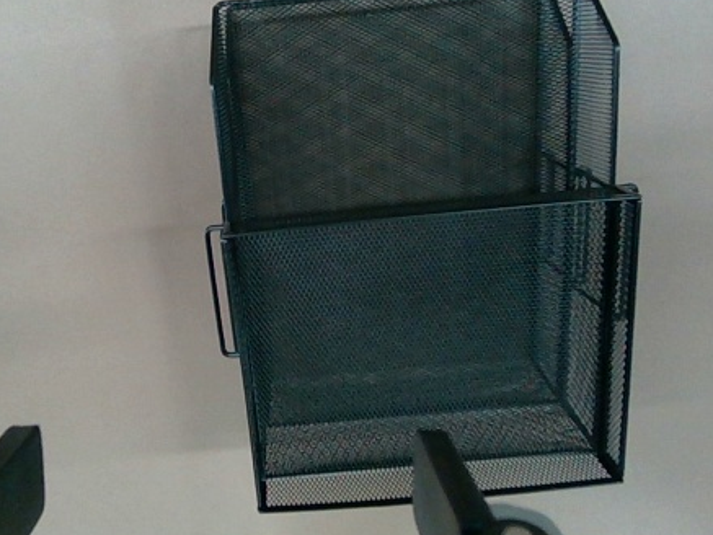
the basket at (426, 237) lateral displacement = right by 139 mm
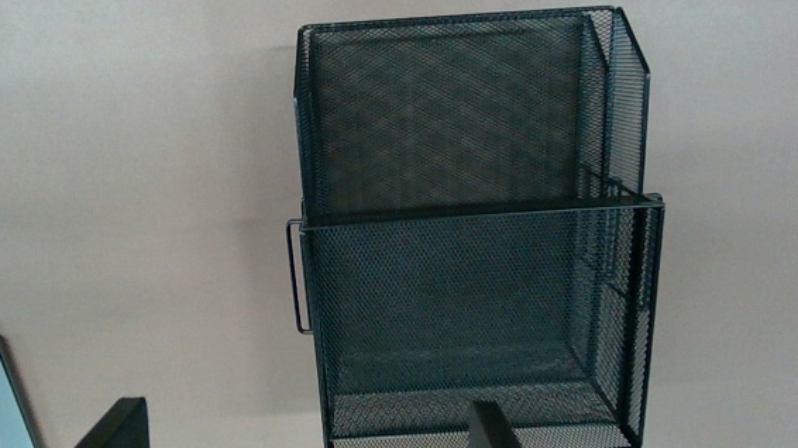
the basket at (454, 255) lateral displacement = right by 115 mm
